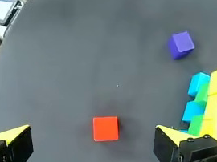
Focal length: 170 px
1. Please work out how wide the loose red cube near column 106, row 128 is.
My estimate is 3.2 centimetres.
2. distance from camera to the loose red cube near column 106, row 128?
About 20.0 centimetres from the camera.
